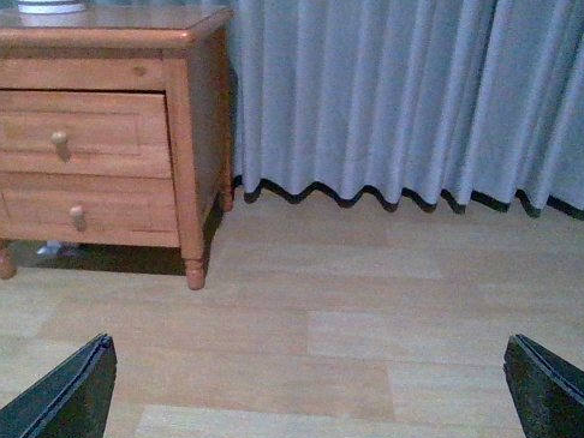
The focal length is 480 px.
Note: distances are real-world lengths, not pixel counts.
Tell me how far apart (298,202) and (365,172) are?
8.62 inches

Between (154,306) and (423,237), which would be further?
(423,237)

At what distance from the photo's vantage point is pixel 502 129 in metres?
1.140

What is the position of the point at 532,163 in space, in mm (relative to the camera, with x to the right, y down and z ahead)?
(589, -134, 1205)

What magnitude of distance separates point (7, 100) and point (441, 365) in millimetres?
857

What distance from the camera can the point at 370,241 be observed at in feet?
3.863

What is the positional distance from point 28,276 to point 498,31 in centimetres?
111.0

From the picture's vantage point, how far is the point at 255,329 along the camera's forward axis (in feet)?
2.926

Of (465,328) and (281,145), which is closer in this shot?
(465,328)

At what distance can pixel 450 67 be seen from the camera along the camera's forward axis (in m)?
1.053

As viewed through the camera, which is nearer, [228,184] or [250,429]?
[250,429]

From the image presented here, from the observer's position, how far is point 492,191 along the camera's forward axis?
1225mm

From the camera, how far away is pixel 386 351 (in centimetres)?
85.1

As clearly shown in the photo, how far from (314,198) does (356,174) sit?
188 millimetres

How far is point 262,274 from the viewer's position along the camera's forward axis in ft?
3.453

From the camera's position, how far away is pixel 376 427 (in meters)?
0.700

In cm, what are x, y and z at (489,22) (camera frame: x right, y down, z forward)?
(40.4, -40.3, 101.8)

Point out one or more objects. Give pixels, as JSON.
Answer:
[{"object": "nightstand", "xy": [142, 19]}]
